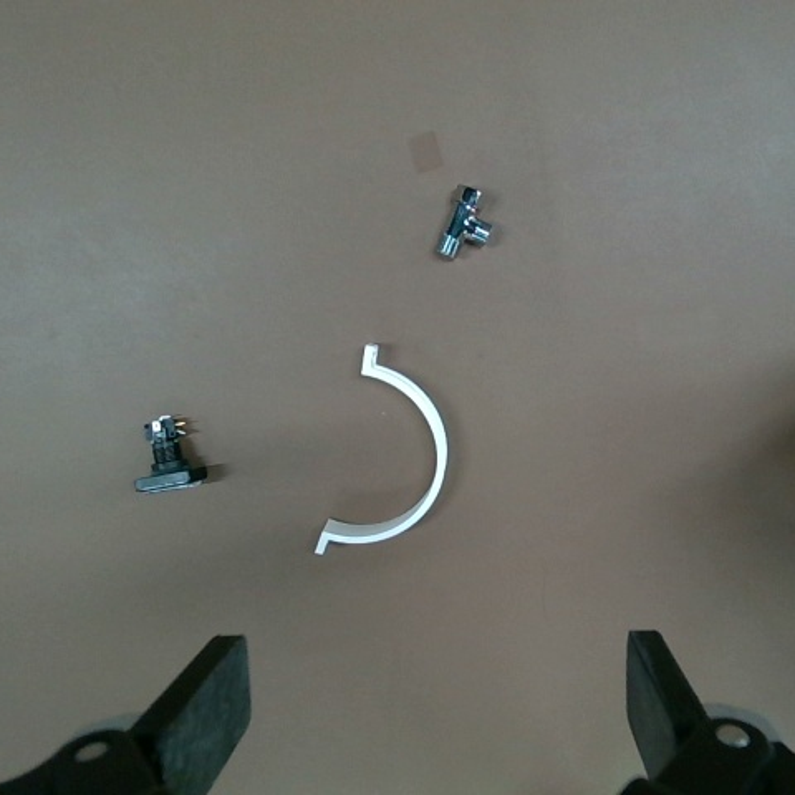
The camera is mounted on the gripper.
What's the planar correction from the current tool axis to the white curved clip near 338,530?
Left: 119 mm, then down: 87 mm

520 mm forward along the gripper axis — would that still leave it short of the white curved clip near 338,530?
Nope

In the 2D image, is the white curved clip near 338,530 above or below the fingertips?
Above

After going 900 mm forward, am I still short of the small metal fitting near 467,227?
Nope

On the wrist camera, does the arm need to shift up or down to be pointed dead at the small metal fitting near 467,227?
Up

